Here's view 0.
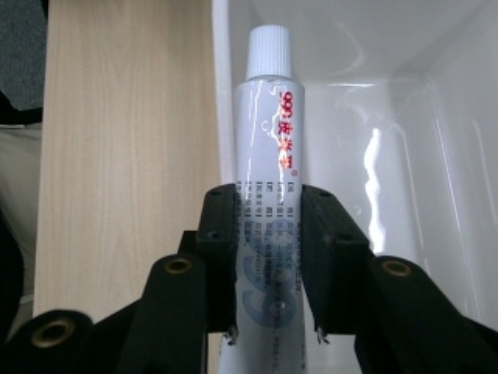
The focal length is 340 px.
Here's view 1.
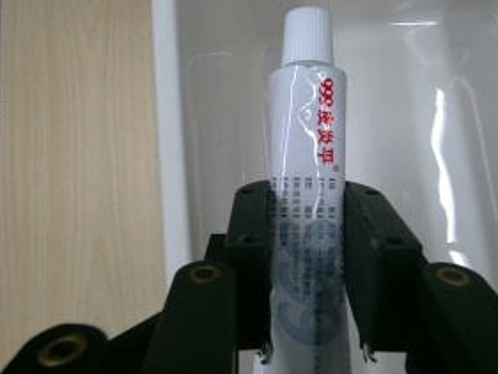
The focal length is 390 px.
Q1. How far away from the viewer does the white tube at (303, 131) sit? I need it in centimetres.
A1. 10.0 cm

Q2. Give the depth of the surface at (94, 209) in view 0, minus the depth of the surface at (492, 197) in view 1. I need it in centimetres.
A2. 6.3 cm

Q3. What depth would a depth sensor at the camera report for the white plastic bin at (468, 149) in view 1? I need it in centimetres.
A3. 21.3 cm

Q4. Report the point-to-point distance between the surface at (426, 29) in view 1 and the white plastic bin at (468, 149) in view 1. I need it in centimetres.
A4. 7.9 cm

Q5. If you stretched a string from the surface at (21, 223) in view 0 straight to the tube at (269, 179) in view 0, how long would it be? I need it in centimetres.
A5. 36.2 cm

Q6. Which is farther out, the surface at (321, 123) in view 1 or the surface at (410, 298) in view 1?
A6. the surface at (321, 123) in view 1

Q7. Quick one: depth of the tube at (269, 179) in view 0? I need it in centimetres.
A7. 9.9 cm

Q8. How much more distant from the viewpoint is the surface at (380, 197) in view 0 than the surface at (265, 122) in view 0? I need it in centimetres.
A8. 16.4 cm

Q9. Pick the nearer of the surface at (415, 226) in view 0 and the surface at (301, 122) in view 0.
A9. the surface at (301, 122) in view 0

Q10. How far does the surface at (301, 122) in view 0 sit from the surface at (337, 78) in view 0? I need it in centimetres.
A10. 19.5 cm

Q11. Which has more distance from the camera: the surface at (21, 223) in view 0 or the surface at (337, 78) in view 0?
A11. the surface at (21, 223) in view 0

